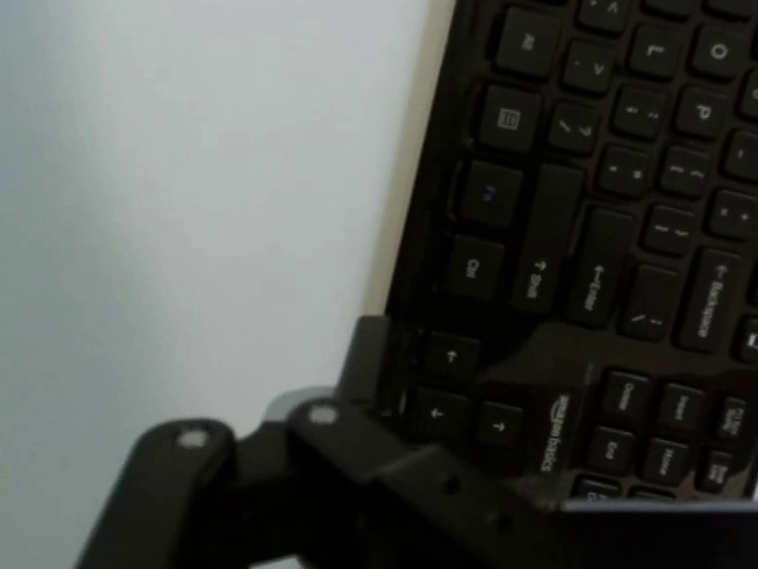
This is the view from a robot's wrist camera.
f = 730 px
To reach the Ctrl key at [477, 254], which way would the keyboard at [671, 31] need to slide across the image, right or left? Left.
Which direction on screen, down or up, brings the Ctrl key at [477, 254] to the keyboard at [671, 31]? Up.
